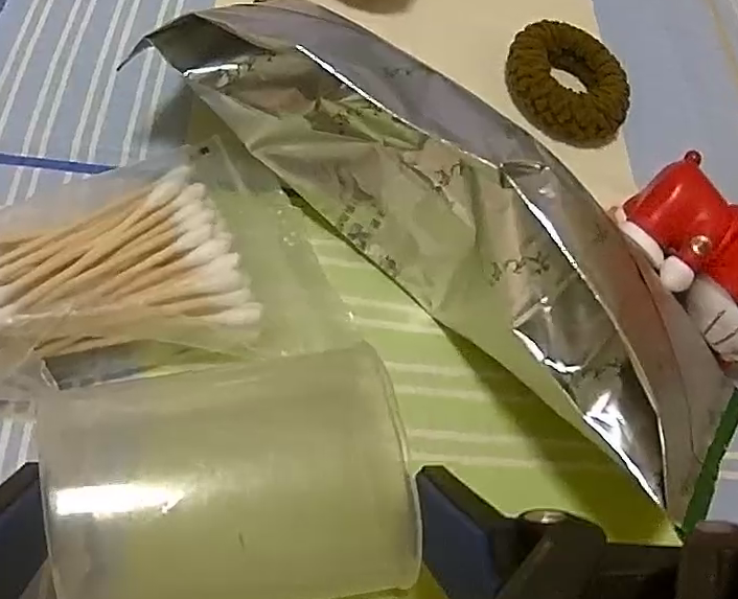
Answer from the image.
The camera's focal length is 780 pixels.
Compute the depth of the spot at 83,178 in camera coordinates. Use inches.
8.0 inches, roughly.
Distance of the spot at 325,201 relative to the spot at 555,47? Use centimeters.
I'd say 11.1 centimeters.
